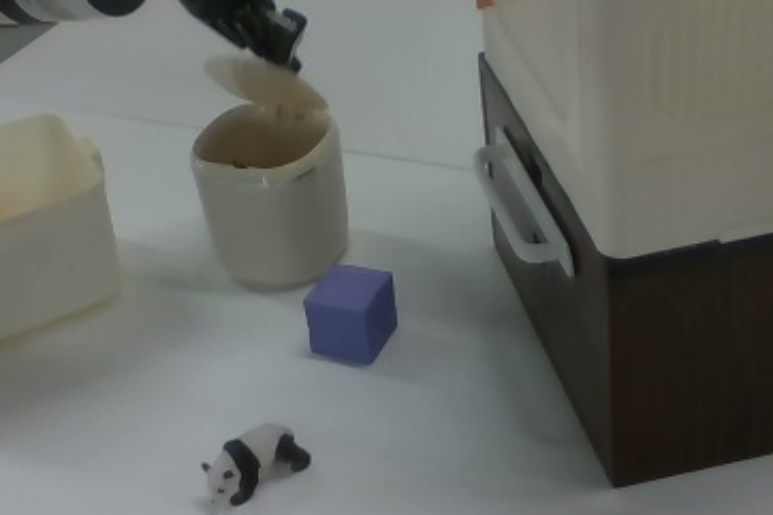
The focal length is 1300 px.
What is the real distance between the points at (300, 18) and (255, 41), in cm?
5.5
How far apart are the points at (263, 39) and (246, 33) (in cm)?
2.0
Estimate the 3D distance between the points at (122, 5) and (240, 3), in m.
0.165
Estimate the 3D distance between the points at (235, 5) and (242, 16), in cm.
3.4
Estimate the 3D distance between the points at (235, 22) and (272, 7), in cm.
3.5
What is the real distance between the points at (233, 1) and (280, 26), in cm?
5.1
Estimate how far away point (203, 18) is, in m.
1.087
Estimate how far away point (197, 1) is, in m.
1.067
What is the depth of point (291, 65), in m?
1.181
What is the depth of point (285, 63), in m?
1.176
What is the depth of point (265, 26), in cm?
111.2
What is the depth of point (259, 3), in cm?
109.1
